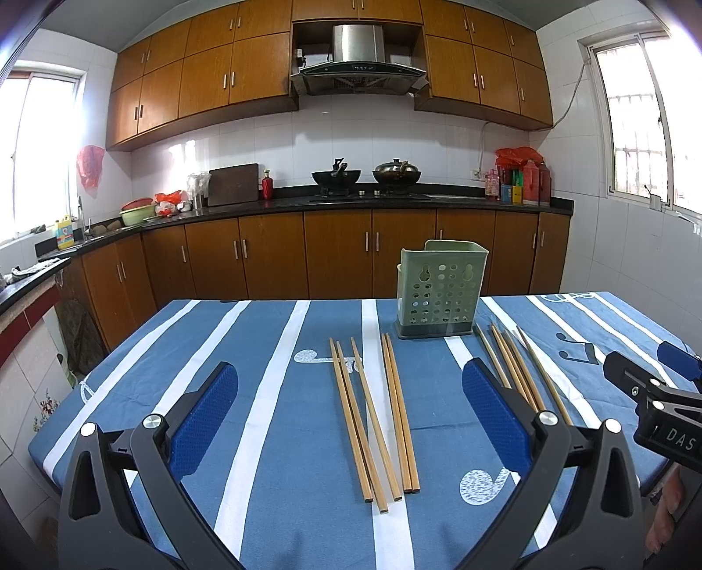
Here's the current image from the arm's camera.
Q: With the spot at pixel [304, 330] as zero, what's the depth of the spot at pixel [460, 179] (feet)? Just the number.
A: 4.8
Q: Compute the depth of the spot at pixel [157, 389] in camera coordinates. Measure in feet. Just the number.
A: 0.9
Q: which of the spot at pixel [202, 232] and the spot at pixel [550, 191] does the camera see from farther away
A: spot at pixel [550, 191]
Q: From the camera's point of view, is the spot at pixel [542, 124] more than 10 ft away? Answer yes or no.
A: no
Q: How much distance separates the camera from the spot at pixel [399, 59] (feet)? Just the number.
A: 5.1
Q: How far do you reckon the spot at pixel [460, 179] is from the spot at pixel [542, 124] (feet)? Just the number.
A: 3.0
